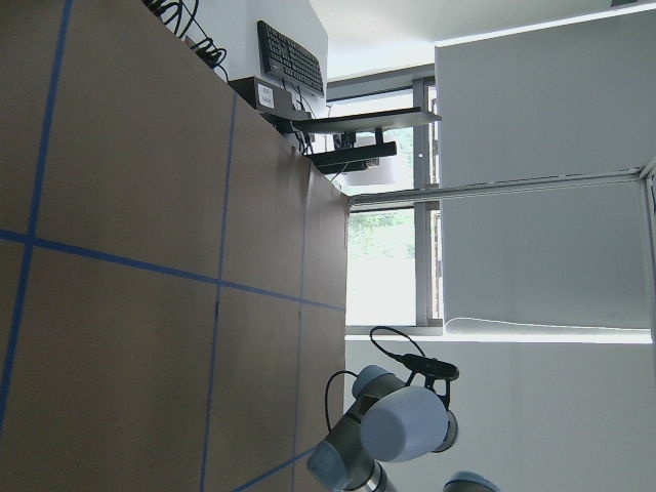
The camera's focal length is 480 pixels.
how far is point (574, 318) from point (615, 428) in real life
(Unit: metres) Reply in plain English.

Point (615, 428) and point (574, 318) are 0.52 m apart.

What distance separates point (30, 382) from the camera (metres)? Reply in plain English.

Point (30, 382) lies at roughly 0.53 m from the camera.

Report the depth value at point (559, 325). (Unit: metres) Reply in plain English.

The depth of point (559, 325) is 2.33 m.

